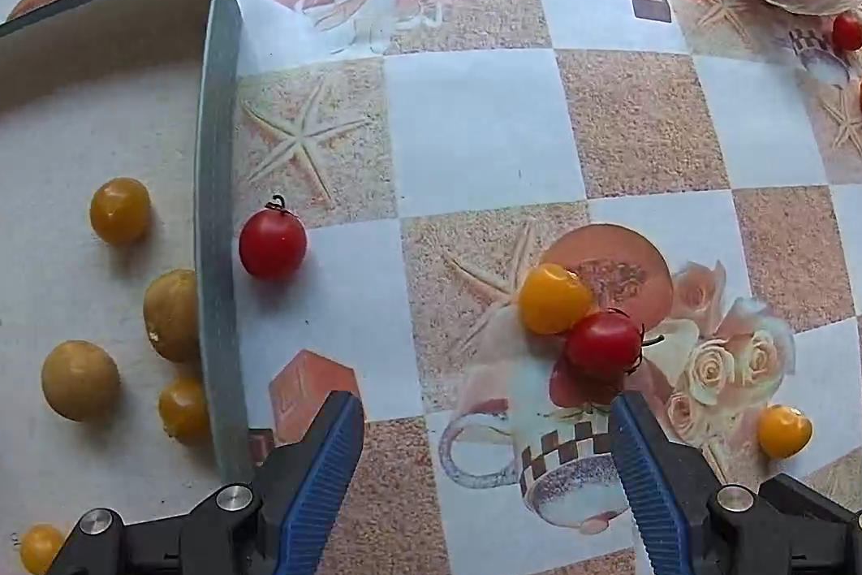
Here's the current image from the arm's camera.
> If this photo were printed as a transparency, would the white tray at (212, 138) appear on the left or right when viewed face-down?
right
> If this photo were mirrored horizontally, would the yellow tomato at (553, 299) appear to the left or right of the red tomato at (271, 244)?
left
